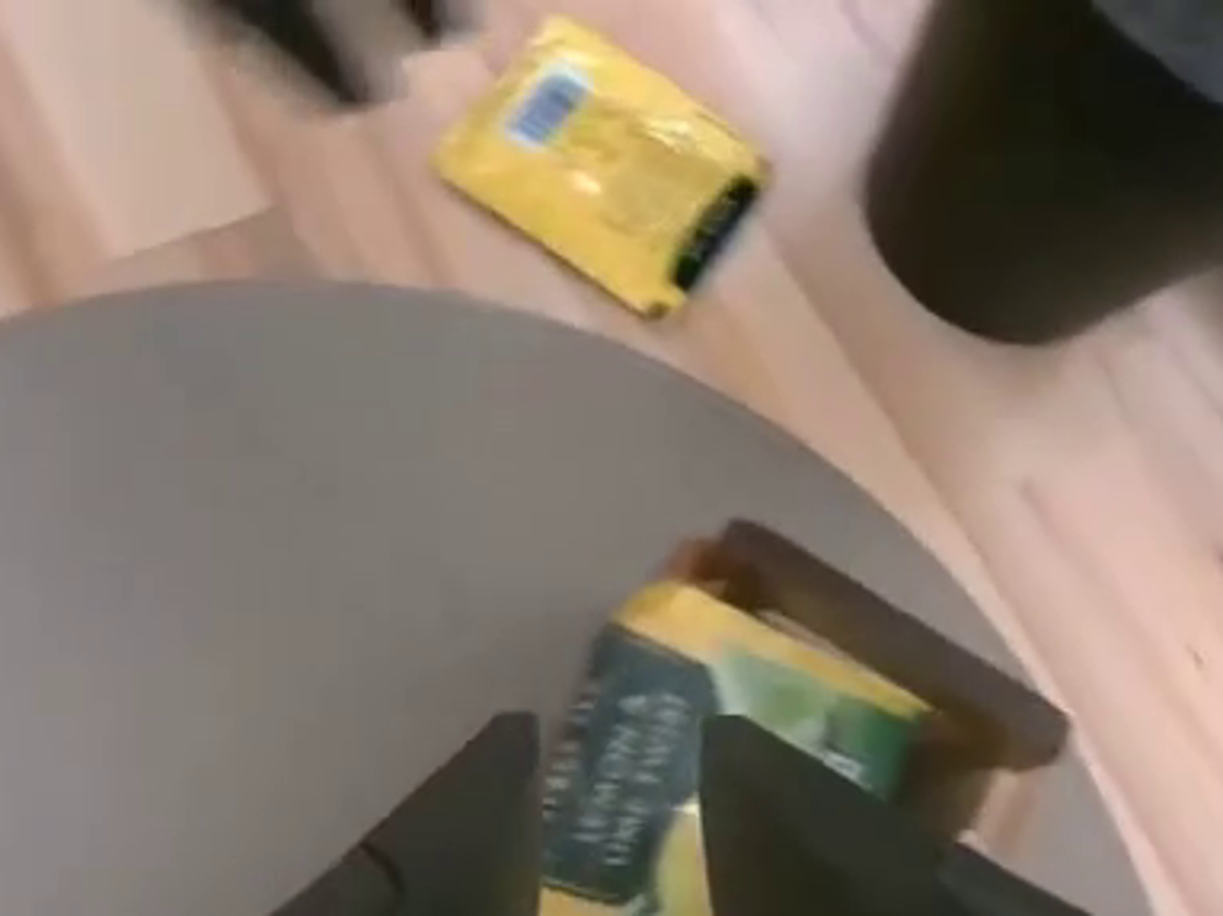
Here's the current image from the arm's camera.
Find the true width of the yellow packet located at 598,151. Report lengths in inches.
2.9in
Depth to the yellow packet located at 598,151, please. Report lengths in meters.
0.271m
